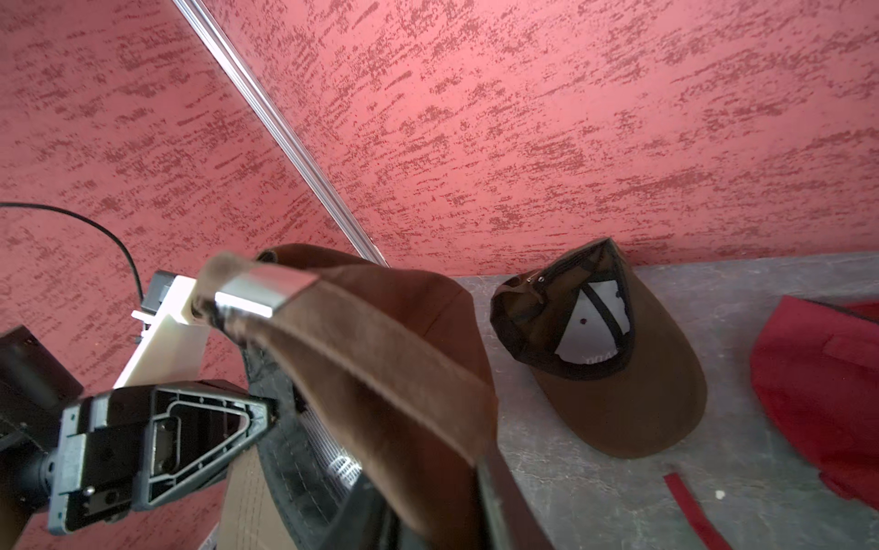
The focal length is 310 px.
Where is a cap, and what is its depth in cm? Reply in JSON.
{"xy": [581, 321], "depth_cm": 45.1}
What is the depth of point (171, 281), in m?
0.228
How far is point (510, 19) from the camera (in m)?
0.358
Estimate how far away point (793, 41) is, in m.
0.268
